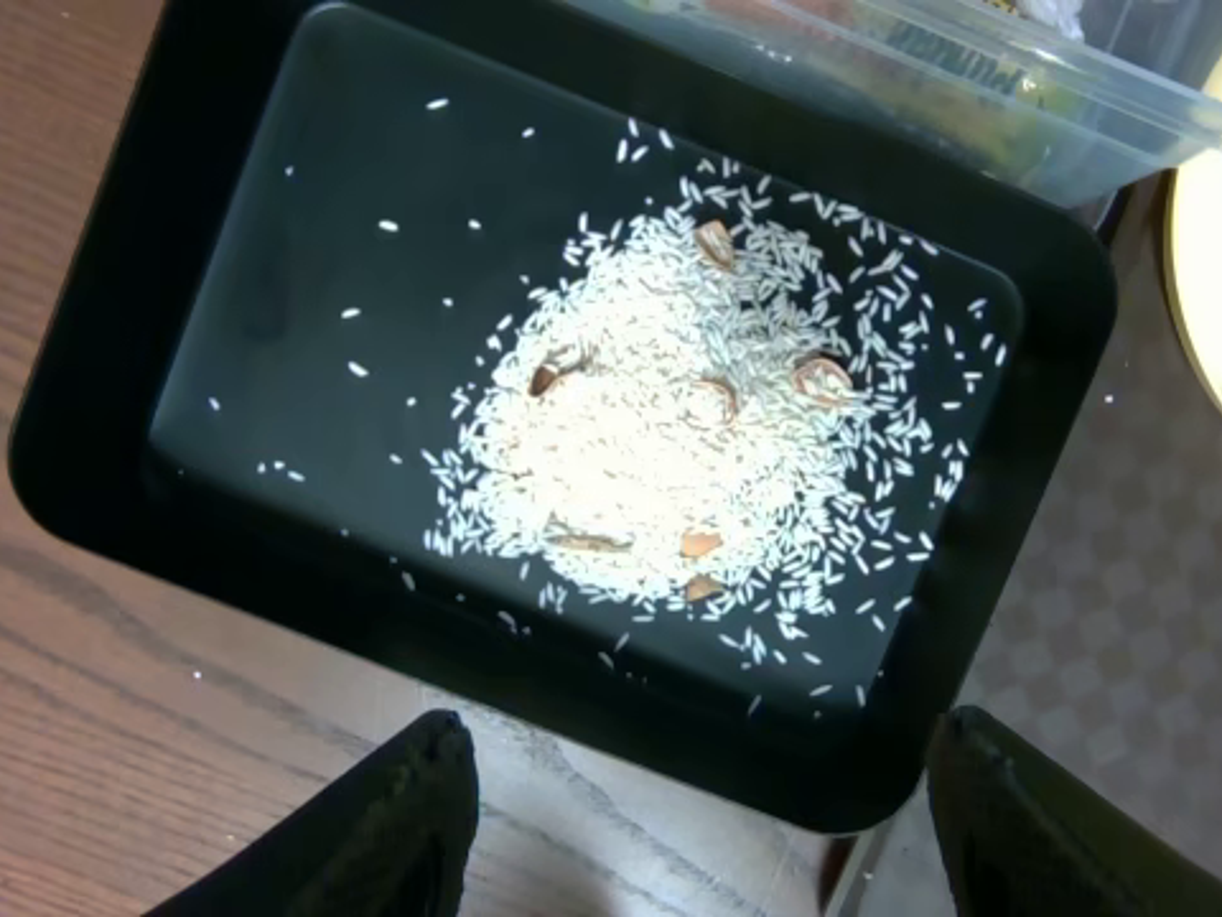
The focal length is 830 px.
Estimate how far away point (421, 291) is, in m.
0.260
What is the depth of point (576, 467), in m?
0.262
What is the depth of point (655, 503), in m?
0.263
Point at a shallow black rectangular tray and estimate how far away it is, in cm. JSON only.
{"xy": [240, 199], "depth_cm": 25.9}
